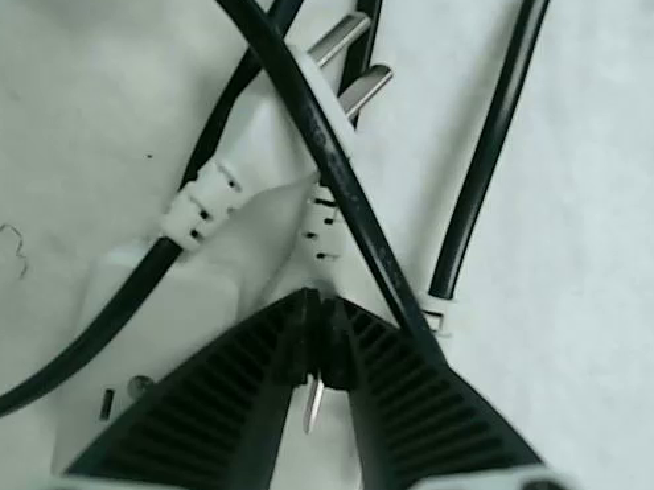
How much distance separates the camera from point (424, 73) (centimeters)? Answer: 12.1 cm, roughly.
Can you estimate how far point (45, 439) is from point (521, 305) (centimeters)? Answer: ~11.1 cm
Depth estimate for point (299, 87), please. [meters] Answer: 0.100 m or so.
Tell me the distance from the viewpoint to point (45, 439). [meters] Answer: 0.139 m from the camera.
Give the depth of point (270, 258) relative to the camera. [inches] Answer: 5.1 in from the camera.
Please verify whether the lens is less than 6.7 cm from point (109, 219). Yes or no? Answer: no
